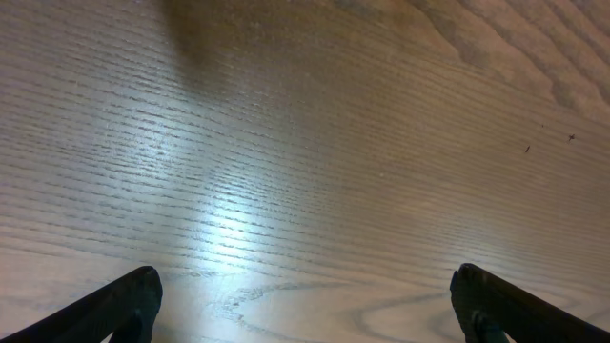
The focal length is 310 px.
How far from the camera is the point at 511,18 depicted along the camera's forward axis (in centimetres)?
17.9

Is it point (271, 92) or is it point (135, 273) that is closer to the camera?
point (135, 273)

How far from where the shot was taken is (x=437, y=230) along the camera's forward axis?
0.25 m

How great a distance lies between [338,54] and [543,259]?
29.4 centimetres

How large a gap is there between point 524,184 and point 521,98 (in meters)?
0.08

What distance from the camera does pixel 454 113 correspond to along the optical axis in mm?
200

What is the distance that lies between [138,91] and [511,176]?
260 mm

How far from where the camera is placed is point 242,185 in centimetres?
19.0

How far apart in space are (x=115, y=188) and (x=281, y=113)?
102 mm

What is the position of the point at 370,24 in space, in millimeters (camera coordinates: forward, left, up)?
(163, -33, 78)

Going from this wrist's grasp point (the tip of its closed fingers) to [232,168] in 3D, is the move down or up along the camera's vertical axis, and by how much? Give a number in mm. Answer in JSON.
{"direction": "up", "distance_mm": 36}

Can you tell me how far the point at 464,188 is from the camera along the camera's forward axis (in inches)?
9.14

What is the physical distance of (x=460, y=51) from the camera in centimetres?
18.1

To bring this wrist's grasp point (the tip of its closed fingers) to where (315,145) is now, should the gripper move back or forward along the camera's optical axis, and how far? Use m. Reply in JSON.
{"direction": "forward", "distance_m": 0.093}

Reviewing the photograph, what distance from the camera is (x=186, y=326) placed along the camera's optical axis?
234mm

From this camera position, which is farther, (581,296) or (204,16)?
(581,296)

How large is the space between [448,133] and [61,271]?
262 mm

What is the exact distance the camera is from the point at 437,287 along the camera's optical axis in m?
0.28

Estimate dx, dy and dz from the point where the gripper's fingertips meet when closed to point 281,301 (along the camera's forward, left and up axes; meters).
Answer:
(0.149, 0.020, -0.069)

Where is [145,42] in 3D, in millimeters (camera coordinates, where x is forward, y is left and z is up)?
(144, 76, 61)

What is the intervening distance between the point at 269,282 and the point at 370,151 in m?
0.12

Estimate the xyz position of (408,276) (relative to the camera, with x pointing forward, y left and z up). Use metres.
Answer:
(0.266, -0.087, -0.090)

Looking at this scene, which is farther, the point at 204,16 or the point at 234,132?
the point at 234,132

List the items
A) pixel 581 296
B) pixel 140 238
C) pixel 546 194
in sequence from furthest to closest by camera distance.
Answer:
pixel 581 296 → pixel 546 194 → pixel 140 238

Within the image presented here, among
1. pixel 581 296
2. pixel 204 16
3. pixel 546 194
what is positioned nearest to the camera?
pixel 204 16

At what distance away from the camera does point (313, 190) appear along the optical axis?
7.98 inches

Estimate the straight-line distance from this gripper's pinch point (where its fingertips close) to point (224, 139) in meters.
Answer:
0.10
